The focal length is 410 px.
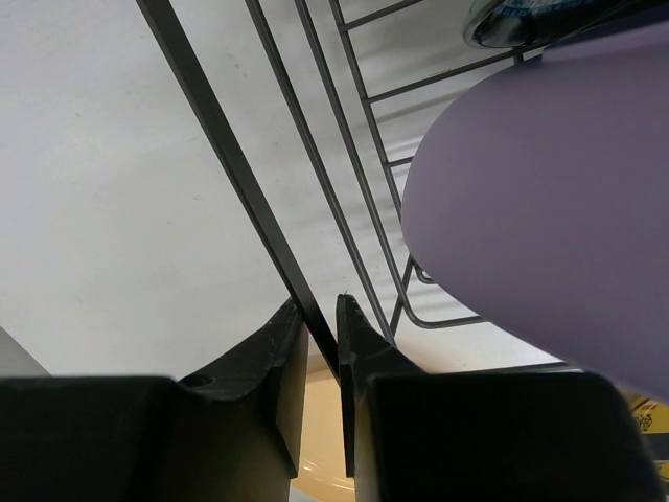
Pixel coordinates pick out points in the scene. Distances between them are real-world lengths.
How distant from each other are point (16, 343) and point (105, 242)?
0.676 feet

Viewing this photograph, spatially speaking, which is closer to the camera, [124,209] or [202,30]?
[202,30]

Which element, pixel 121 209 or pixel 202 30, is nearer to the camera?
pixel 202 30

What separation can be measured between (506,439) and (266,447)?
0.045 metres

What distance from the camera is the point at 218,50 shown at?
197 mm

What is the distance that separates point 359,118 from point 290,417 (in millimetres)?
156

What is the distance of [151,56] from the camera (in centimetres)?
20.4

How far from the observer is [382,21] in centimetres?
17.8

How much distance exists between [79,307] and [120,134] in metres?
0.171

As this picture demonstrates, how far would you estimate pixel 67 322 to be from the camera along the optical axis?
344 mm

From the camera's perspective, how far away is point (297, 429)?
0.106 m

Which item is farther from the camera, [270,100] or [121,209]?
[121,209]

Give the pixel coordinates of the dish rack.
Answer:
(209, 136)

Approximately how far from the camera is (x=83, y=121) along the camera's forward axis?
0.231m

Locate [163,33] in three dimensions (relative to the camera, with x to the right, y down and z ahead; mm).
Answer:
(-37, -47, 85)

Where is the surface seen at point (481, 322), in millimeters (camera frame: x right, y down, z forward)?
(95, 43, 270)

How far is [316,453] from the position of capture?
1.294ft

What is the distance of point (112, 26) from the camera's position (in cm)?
19.9
